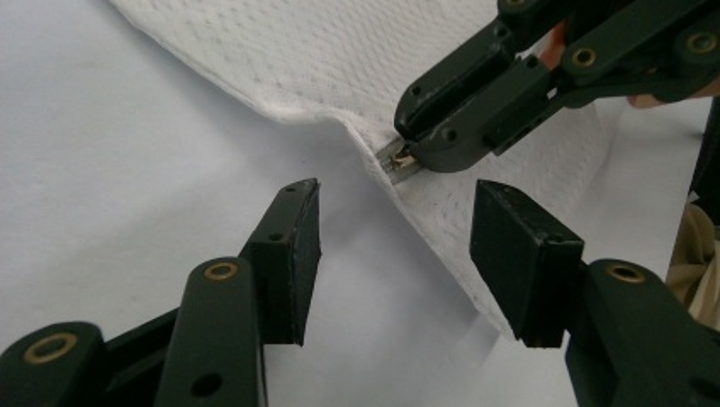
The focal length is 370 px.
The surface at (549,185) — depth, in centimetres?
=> That's 19.5 centimetres.
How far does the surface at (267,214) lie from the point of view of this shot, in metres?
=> That's 0.084 metres.
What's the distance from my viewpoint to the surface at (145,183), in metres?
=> Estimated at 0.121 metres.
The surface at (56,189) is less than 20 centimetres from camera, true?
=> yes
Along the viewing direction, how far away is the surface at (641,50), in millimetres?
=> It's roughly 91 millimetres from the lens.
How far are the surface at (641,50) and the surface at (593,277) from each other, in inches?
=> approx 2.5 inches
